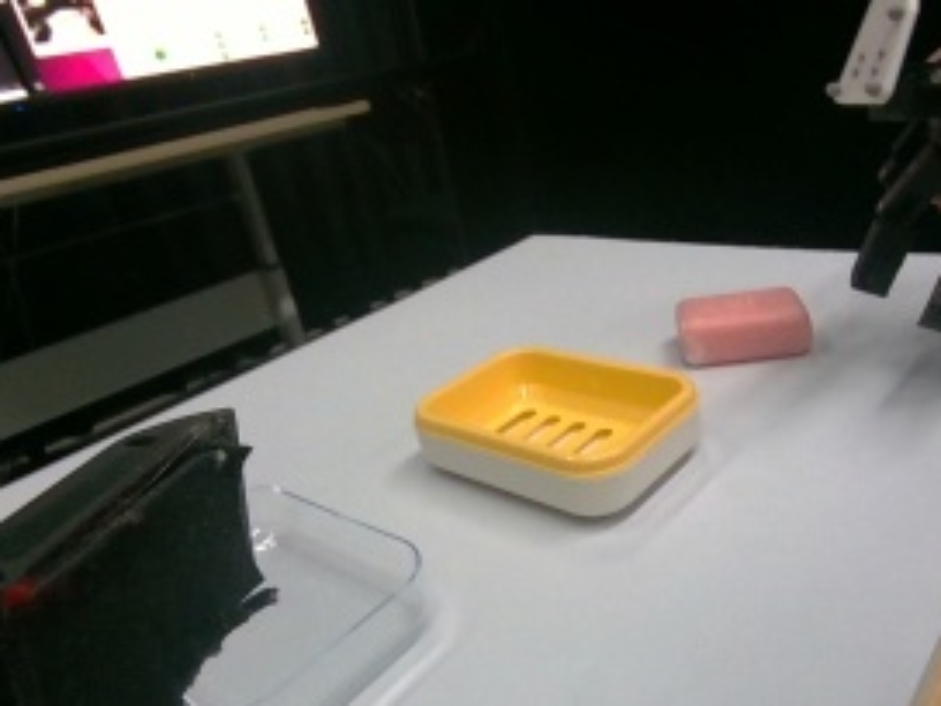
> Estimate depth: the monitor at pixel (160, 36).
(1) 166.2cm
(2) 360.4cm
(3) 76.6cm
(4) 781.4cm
(1)
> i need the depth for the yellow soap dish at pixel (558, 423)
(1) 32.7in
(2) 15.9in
(2)
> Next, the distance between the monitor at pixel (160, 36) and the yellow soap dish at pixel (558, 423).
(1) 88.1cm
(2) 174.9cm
(2)
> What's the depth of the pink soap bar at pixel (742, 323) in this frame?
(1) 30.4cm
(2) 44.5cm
(2)
